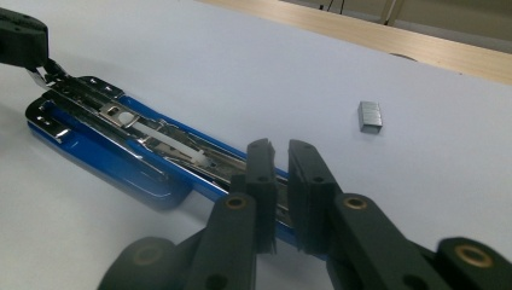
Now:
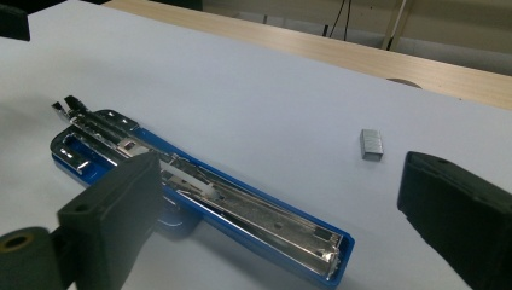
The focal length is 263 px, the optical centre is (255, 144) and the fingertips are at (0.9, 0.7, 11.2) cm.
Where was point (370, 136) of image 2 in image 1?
[369, 108]
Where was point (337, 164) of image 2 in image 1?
[334, 136]
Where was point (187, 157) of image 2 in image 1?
[176, 123]
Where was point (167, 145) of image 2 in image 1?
[153, 112]
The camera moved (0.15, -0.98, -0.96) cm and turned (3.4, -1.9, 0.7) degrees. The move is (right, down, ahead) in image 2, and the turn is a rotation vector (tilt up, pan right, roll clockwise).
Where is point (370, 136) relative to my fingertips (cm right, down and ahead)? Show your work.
Match in image 1: (369, 108)
Lens distortion: small
Without the rotation = (369, 108) rotated by (-3.4, 1.9, -0.7) degrees = (378, 122)
Shift in y = 122 - 136 = -14 px
Pixels from centre = 122 - 144 = -22 px
Depth = (focal length × move down - pixels from centre × move ahead) / shift = (263 × (-0.98) - (-22) × (-0.96)) / (-14) = (-257.74 - 21.12) / (-14) = -278.86 / (-14) = 19.9 cm
Right of the camera = (x - centre x) × depth / focal length = (370 - 255) × 19.9 / 263 = 8.7 cm
Down from the camera = (y - centre y) × depth / focal length = (136 - 144) × 19.9 / 263 = -0.6 cm
From the fingertips = (right, down, depth) - fingertips = (8.7, -0.6, 19.9) - (0.9, 0.7, 11.2) = (7.8, -1.3, 8.7) cm
If I closed now, would that point be between the fingertips? no
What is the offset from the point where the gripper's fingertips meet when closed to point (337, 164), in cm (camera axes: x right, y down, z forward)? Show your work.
Match in image 1: (334, 136)
Lens distortion: small
Without the rotation = (334, 136) rotated by (-3.4, 1.9, -0.7) degrees = (344, 151)
Shift in y = 151 - 164 = -13 px
Pixels from centre = 151 - 144 = 7 px
Depth = (focal length × move down - pixels from centre × move ahead) / shift = (263 × (-0.98) - 7 × (-0.96)) / (-13) = (-257.74 - (-6.72)) / (-13) = -251.02 / (-13) = 19.3 cm
Right of the camera = (x - centre x) × depth / focal length = (337 - 255) × 19.3 / 263 = 6.0 cm
Down from the camera = (y - centre y) × depth / focal length = (164 - 144) × 19.3 / 263 = 1.5 cm
From the fingertips = (right, down, depth) - fingertips = (6.0, 1.5, 19.3) - (0.9, 0.7, 11.2) = (5.1, 0.8, 8.1) cm
If I closed now, would that point be between the fingertips? no
